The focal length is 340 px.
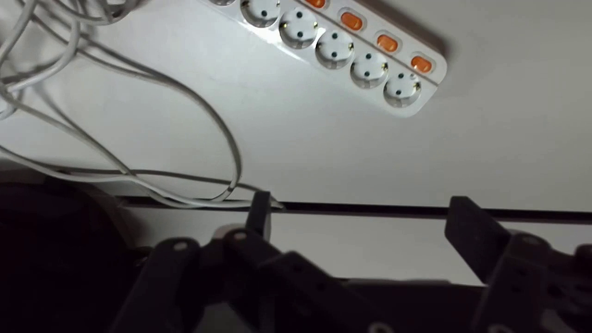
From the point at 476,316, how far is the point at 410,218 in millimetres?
462

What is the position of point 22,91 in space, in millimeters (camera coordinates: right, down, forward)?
(-363, -102, 449)

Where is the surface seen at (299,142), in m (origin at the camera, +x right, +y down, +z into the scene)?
(0.002, -0.035, 0.457)

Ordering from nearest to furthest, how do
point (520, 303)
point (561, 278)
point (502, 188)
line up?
point (520, 303) → point (561, 278) → point (502, 188)

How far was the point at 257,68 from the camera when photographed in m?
0.40

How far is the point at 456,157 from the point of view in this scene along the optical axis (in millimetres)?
448

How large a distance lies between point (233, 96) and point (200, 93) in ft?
0.14

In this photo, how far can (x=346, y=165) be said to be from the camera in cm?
47.1

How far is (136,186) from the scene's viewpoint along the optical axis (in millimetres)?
528

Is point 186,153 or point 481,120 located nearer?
point 481,120

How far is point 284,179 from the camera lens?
495 millimetres

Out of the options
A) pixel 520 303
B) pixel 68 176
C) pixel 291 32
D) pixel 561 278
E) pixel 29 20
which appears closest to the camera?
pixel 520 303

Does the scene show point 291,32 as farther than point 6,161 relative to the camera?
No

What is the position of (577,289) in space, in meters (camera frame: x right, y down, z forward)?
(0.092, 0.040, 0.112)

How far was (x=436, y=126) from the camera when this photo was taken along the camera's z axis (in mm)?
424

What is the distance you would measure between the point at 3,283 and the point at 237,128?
36.4cm

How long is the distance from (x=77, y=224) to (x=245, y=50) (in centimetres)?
37.9

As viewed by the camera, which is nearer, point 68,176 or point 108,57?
point 108,57

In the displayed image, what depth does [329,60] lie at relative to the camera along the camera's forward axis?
0.36m

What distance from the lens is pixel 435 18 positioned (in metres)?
0.35

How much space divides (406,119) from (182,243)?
0.37m

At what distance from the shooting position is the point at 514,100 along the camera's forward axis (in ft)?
1.30

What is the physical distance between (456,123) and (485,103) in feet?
0.12
